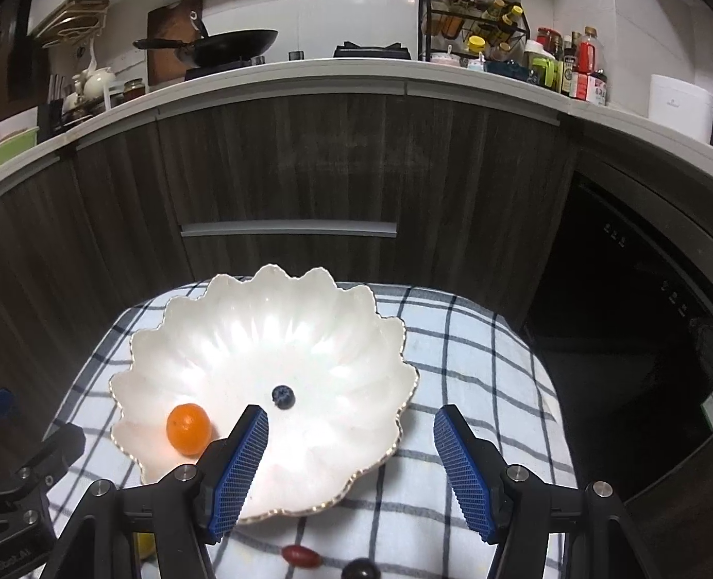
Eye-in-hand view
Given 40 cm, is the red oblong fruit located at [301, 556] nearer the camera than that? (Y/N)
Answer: Y
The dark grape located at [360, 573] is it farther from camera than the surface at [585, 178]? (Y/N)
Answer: N
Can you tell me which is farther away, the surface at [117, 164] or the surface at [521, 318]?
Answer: Looks like the surface at [521, 318].
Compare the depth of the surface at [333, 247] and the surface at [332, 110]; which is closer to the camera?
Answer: Looks like the surface at [332, 110].
